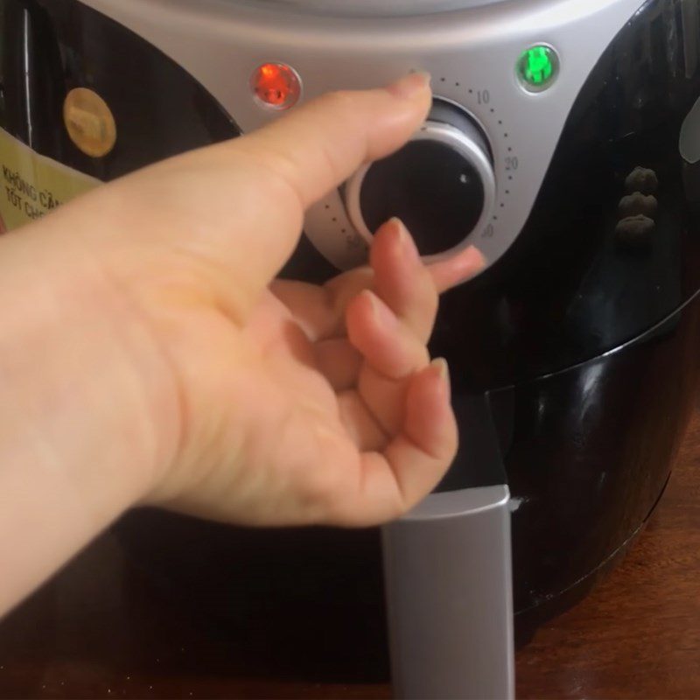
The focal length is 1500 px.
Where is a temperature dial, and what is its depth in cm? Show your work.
Position in the image: (430, 184)
Edges: (361, 234), (487, 142)
Span in pixels = sqrt((487 - 361)^2 + (234 - 142)^2) = 156 px
Physical span ≈ 4.7 cm
Distance = focal length * physical span / span in pixels = 1500 * 4.7 / 156 = 45.2 cm
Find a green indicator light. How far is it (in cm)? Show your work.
Position in the image: (537, 67)
Edges: (528, 89), (546, 46)
Span in pixels = sqrt((546 - 528)^2 + (89 - 46)^2) = 47 px
Physical span ≈ 1.4 cm
Distance = focal length * physical span / span in pixels = 1500 * 1.4 / 47 = 44.7 cm
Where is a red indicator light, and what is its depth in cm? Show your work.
Position in the image: (276, 86)
Edges: (253, 73), (298, 98)
Span in pixels = sqrt((298 - 253)^2 + (98 - 73)^2) = 51 px
Physical span ≈ 1.6 cm
Distance = focal length * physical span / span in pixels = 1500 * 1.6 / 51 = 47.1 cm
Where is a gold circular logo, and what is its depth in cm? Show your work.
Position in the image: (89, 122)
Edges: (74, 89), (104, 155)
Span in pixels = sqrt((104 - 74)^2 + (155 - 89)^2) = 72 px
Physical span ≈ 2.2 cm
Distance = focal length * physical span / span in pixels = 1500 * 2.2 / 72 = 45.8 cm
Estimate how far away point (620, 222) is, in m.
0.478
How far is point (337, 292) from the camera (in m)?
0.490
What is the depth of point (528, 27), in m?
0.441
